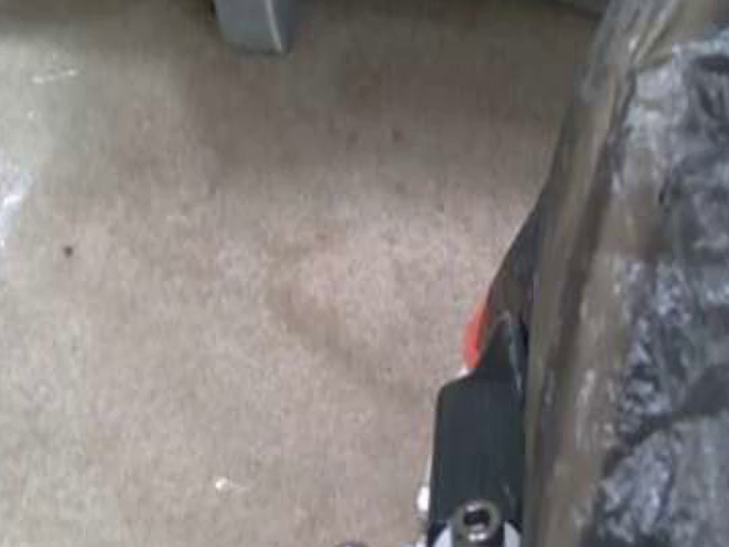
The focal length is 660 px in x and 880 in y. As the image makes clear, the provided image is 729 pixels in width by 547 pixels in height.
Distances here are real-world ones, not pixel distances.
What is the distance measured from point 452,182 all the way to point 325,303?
133mm

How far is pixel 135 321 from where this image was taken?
0.48 metres

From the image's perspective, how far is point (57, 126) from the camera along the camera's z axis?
0.56m

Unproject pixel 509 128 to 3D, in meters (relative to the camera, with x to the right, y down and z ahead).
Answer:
(0.126, -0.094, 0.567)

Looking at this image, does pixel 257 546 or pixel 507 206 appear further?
pixel 507 206

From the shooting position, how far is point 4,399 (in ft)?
1.51

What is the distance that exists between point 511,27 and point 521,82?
0.05 meters

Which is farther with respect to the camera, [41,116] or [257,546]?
[41,116]

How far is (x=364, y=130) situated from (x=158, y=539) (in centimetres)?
28.4

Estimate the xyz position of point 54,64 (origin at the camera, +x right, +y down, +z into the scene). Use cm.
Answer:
(-24.7, -12.6, 59.3)

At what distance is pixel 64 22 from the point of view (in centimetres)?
61.6

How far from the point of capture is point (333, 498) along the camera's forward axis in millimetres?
426

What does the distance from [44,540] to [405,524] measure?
0.21m

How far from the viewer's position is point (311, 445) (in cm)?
44.3

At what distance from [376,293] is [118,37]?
290 millimetres

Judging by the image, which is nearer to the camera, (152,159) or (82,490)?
(82,490)

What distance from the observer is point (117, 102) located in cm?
57.6

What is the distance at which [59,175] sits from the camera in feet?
1.78

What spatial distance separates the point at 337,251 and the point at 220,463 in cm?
14.5

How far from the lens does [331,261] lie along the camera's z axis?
0.51m

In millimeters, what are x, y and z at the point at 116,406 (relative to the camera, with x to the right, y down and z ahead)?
(-159, 66, 457)
